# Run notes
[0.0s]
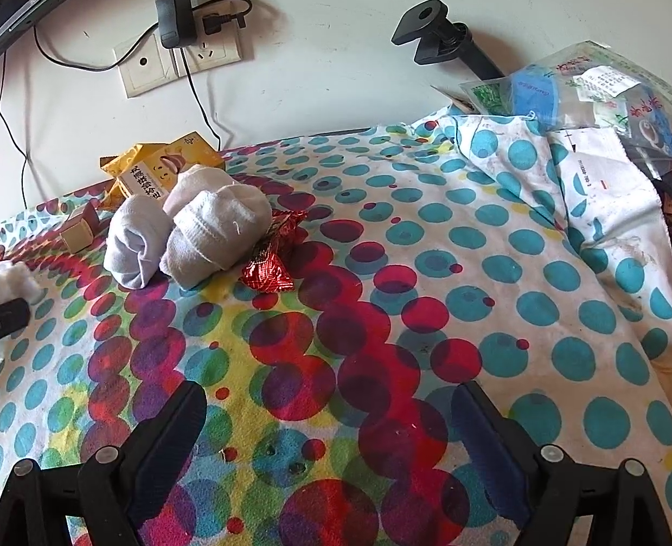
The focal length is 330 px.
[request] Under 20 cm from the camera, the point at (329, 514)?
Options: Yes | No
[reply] Yes
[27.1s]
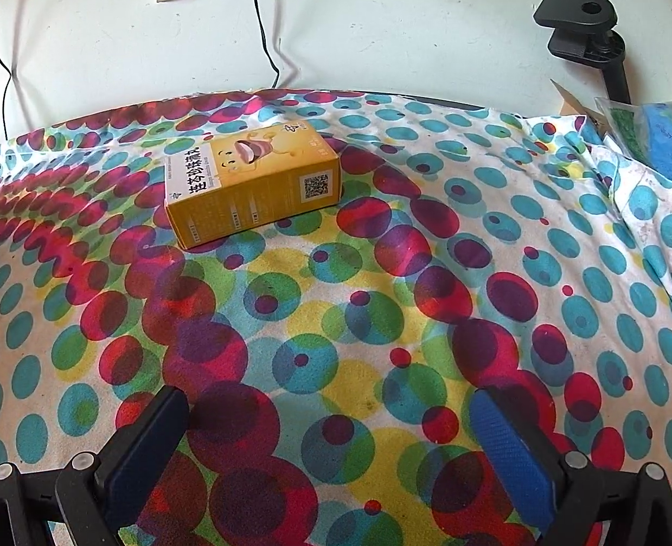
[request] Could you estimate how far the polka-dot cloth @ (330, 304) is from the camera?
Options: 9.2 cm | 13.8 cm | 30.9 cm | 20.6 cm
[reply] 13.8 cm
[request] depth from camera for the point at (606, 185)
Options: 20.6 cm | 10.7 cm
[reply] 20.6 cm
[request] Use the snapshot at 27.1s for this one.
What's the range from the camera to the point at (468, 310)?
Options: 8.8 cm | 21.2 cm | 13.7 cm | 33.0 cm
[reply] 13.7 cm
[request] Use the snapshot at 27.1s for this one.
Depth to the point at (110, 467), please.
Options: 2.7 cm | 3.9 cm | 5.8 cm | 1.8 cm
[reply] 5.8 cm
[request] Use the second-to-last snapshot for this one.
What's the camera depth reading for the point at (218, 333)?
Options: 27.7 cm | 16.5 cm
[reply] 16.5 cm
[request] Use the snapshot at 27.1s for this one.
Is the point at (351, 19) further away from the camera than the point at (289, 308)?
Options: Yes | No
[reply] Yes
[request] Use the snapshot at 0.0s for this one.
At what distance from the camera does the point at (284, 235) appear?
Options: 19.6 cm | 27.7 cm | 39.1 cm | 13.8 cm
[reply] 19.6 cm
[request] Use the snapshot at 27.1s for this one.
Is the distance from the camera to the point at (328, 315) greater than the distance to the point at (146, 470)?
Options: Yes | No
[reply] Yes
